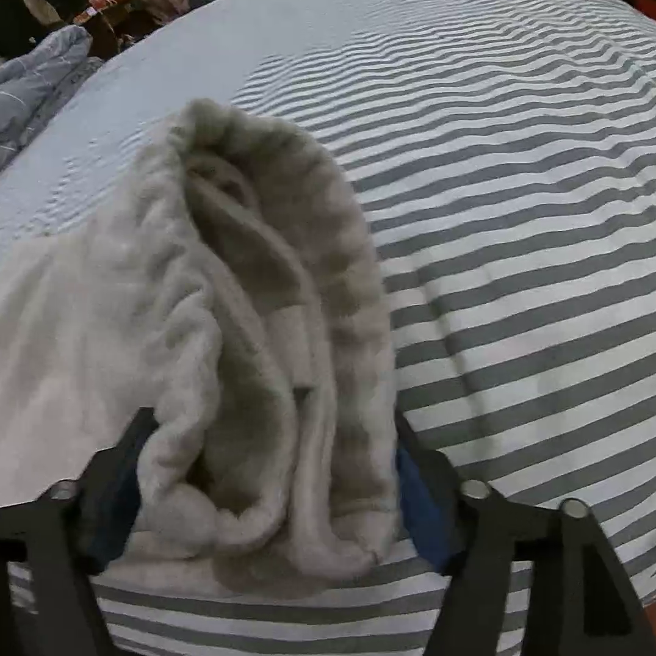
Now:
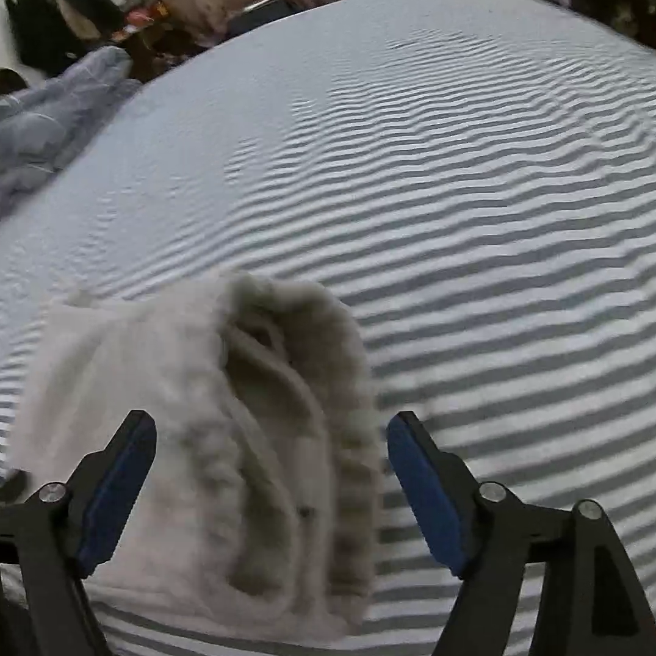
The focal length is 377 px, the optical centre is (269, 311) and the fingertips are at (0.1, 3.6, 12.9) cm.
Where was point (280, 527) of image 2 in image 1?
[266, 416]
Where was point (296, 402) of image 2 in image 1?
[280, 267]
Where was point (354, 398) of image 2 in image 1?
[350, 253]
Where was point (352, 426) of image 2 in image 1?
[350, 284]
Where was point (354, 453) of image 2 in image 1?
[354, 317]
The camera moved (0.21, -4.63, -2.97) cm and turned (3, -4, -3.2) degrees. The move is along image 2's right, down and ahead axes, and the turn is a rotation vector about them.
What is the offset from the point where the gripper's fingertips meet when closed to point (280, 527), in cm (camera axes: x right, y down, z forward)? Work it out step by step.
In image 1: (266, 416)
Lens distortion: too large to triangulate
Estimated depth ≈ 12.3 cm
Right of the camera ≈ 0.4 cm
Down from the camera ≈ 8.0 cm
Offset = (right, down, depth) − fingertips = (0.4, 8.0, 12.3) − (0.1, 3.6, 12.9) = (0.3, 4.4, -0.6) cm
Between the fingers? no
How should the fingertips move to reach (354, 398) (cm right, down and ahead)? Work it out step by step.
In image 1: (350, 253)
Lens distortion: small
Without the rotation = (350, 253) rotated by (-3, 4, 3.2) degrees = (380, 278)
Disparity in y = 278 − 398 = -120 px
Pixels from centre = 278 − 311 = -33 px
Depth = (focal length × move down − pixels from centre × move ahead) ÷ disparity = (377 × (-4.63) − (-33) × (-2.97)) ÷ (-120) = (-1745.51 − 98.01) ÷ (-120) = -1843.52 ÷ (-120) = 15.4 cm
Right of the camera ≈ 3.6 cm
Down from the camera ≈ 3.7 cm
Offset = (right, down, depth) − fingertips = (3.6, 3.7, 15.4) − (0.1, 3.6, 12.9) = (3.5, 0.1, 2.5) cm
Between the fingers? no
